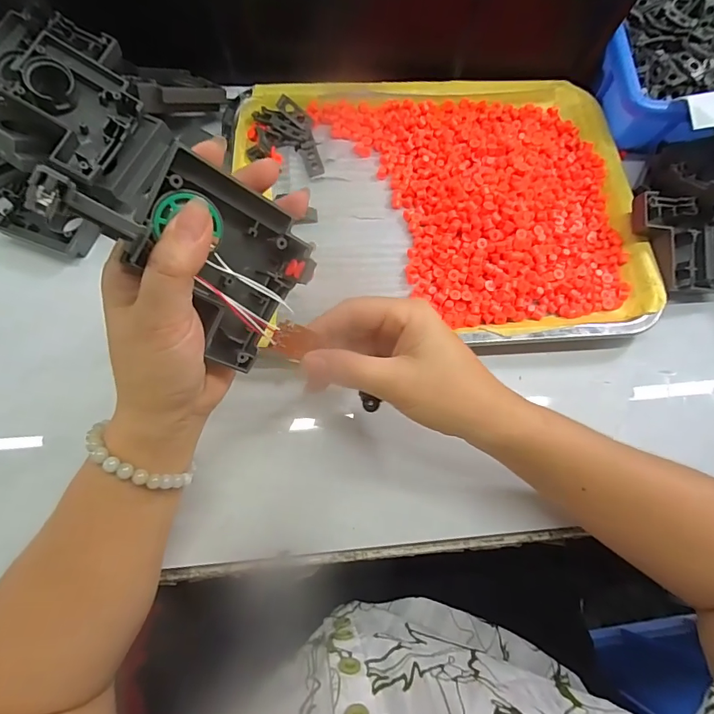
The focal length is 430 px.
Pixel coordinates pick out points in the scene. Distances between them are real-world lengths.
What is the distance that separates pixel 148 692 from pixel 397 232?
1.808 ft

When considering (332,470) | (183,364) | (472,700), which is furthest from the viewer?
(332,470)

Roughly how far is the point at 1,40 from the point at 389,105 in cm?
31.3

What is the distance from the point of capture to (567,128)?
408 mm

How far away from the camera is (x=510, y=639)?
364mm

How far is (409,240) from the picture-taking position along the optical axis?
0.368m

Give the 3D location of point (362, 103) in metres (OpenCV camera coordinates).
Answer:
(0.006, -0.237, 0.402)

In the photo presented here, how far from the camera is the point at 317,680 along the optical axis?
0.786 ft

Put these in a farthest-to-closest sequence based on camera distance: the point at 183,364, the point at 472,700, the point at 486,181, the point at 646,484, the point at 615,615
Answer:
the point at 615,615 > the point at 486,181 > the point at 646,484 > the point at 472,700 > the point at 183,364

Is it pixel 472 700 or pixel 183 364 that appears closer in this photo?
pixel 183 364

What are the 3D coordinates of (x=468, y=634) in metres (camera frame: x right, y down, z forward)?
(0.088, 0.218, 0.338)

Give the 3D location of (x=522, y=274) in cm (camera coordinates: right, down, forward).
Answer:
(13.3, -6.7, 34.7)

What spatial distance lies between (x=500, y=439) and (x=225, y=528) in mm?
195

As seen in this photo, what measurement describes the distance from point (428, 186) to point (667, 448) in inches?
11.17

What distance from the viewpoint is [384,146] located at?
0.390 metres

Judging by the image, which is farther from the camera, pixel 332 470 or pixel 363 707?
pixel 332 470

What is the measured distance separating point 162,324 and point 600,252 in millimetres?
352

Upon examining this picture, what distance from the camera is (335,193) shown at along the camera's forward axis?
37.9 cm

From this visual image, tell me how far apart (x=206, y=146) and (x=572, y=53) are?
390mm

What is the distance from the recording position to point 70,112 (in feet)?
1.073

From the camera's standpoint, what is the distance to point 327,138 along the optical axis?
0.394 meters

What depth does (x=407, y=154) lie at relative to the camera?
38.5cm

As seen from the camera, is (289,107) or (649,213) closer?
(649,213)
